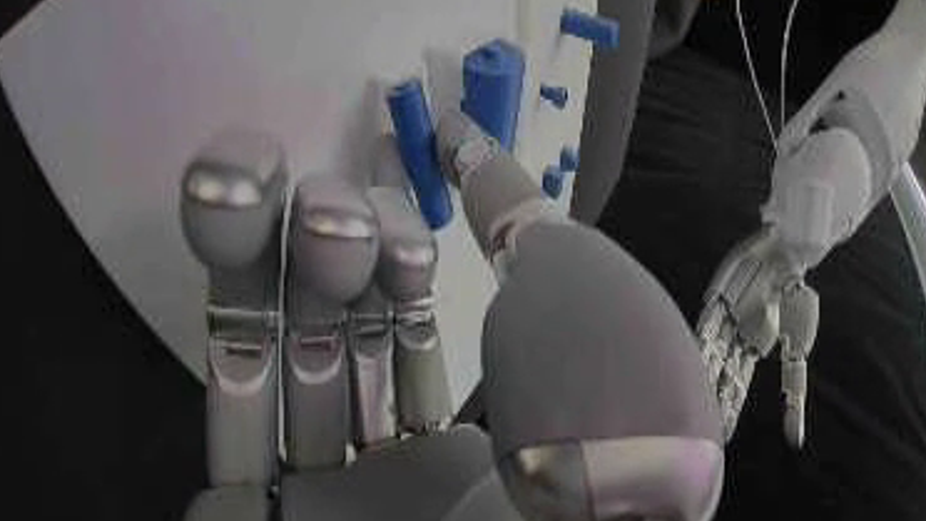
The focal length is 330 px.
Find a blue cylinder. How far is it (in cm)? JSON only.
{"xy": [496, 68], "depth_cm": 14.3}
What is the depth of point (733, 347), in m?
0.262
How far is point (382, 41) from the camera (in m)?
0.129
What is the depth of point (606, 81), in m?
0.411
